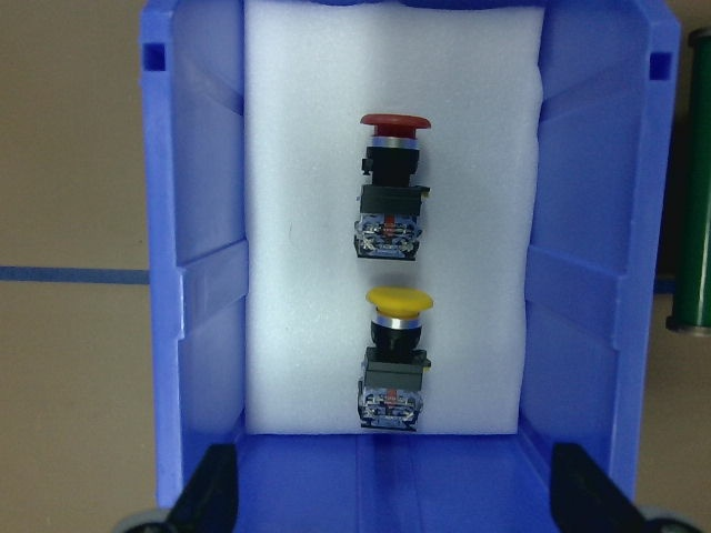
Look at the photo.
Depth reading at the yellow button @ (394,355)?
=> around 289 mm
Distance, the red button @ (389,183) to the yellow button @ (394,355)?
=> around 95 mm
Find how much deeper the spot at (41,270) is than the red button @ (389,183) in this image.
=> around 67 mm
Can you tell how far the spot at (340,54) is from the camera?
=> around 294 mm
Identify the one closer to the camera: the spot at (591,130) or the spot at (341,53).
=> the spot at (591,130)
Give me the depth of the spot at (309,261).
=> around 311 mm
